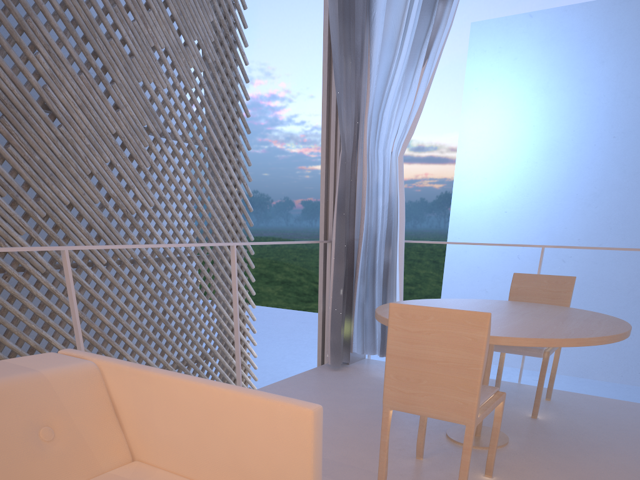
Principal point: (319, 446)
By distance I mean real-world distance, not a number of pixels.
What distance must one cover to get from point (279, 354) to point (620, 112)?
543cm

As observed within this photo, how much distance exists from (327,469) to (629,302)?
23.5 ft

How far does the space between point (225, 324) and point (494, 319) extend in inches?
131

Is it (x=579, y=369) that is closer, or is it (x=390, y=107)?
(x=390, y=107)

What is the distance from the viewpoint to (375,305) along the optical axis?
2057 millimetres

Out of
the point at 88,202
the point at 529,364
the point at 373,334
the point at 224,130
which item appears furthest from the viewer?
the point at 529,364

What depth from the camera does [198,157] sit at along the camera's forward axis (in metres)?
3.62

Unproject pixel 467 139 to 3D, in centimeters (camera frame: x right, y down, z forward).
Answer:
(206, -431, 721)

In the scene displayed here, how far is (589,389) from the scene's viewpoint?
22.5ft

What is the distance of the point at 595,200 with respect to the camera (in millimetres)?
6634

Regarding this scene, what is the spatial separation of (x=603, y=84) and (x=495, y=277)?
8.14 feet

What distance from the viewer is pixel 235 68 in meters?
3.78

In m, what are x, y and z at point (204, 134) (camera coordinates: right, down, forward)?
(-0.82, -2.20, 3.62)

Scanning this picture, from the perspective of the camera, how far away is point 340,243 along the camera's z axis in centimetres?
189

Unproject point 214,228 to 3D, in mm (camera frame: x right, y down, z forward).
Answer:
(-804, -1657, 3903)

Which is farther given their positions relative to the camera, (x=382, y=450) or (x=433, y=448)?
(x=433, y=448)

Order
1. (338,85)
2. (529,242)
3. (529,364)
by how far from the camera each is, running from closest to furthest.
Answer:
(338,85) → (529,242) → (529,364)

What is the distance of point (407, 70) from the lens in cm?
170

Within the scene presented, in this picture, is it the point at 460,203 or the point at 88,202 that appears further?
the point at 460,203

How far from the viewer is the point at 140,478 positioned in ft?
2.38

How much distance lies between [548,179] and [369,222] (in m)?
6.27

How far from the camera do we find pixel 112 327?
3.23 m

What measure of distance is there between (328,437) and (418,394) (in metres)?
0.46
